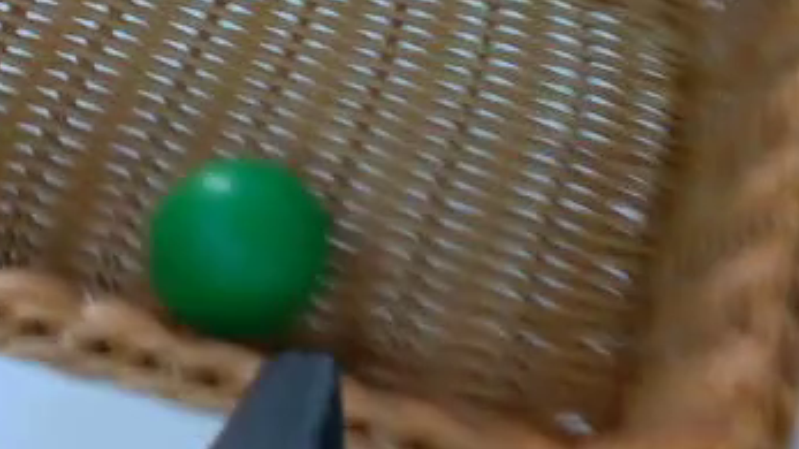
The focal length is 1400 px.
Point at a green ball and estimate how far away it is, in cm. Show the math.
Location: (238, 242)
Edges: (147, 244), (327, 255)
Span in the image = √((327 − 147)² + (255 − 244)²) = 180 px
Real span ≈ 5.2 cm
Distance = focal length × real span ÷ span in the image = 1400 × 5.2 ÷ 180 = 40.4 cm
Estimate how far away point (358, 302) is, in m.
0.419
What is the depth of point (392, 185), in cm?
43.5
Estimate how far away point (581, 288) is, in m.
0.420
